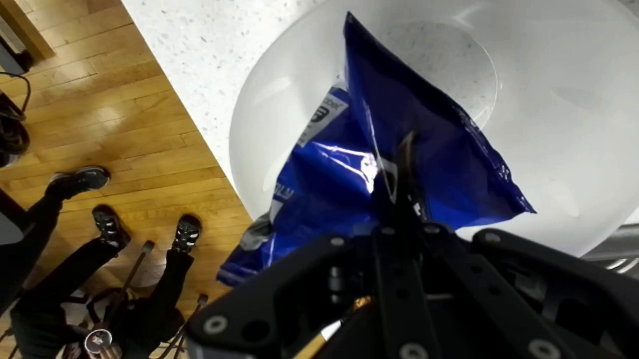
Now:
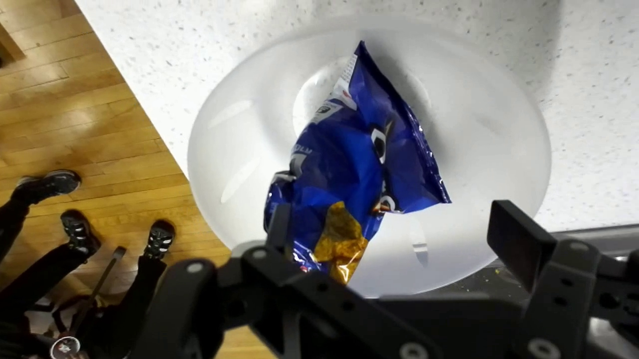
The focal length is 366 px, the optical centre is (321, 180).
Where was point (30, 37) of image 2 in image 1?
[59, 34]
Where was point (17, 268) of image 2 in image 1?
[52, 261]
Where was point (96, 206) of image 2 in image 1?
[125, 201]
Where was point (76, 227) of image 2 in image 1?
[106, 221]
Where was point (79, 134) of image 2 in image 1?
[108, 130]
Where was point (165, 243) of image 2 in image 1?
[192, 237]
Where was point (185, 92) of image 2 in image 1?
[220, 72]
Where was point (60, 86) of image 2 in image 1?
[88, 83]
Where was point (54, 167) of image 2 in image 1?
[85, 163]
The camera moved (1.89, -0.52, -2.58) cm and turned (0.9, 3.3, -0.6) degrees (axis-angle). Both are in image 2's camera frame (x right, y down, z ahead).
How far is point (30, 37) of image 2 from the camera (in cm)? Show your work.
In image 1: (59, 34)
Lens distortion: small
With the camera's turn undone = (59, 34) rotated by (-0.9, -3.3, 0.6) degrees = (29, 31)
Disparity in y = 31 - 37 = -6 px, too small to triangulate
Estimated depth ≈ 120.8 cm
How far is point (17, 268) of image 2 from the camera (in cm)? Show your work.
In image 1: (52, 261)
Lens distortion: small
With the camera's turn undone = (52, 261) rotated by (-0.9, -3.3, 0.6) degrees = (16, 268)
Disparity in x = 16 - 17 = -1 px, too small to triangulate
Estimated depth ≈ 209.6 cm
